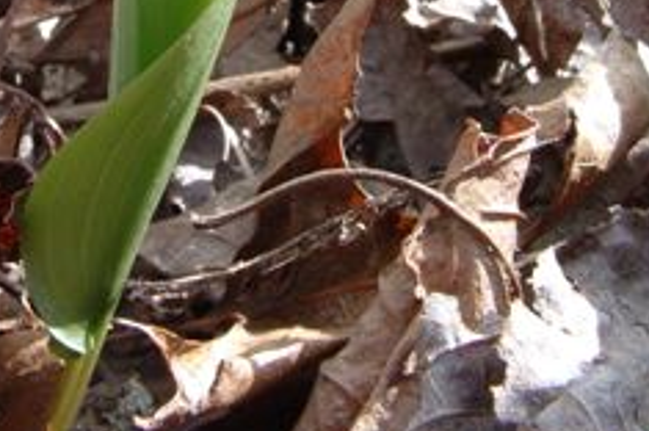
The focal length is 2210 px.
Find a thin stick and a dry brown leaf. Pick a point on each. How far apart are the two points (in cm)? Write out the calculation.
Thin stick: at (379, 180), depth ≈ 34.1 cm
Dry brown leaf: at (393, 324), depth ≈ 32.8 cm
Offset across the image ≈ 2.0 cm
Depth offset = 34.1 - 32.8 = 1.3 cm
Total distance = √(offset across the image² + depth offset²) = √(2.0² + 1.3²) = 2.4 cm
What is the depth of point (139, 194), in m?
0.315
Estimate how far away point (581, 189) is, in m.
0.358
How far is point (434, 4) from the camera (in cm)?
41.2
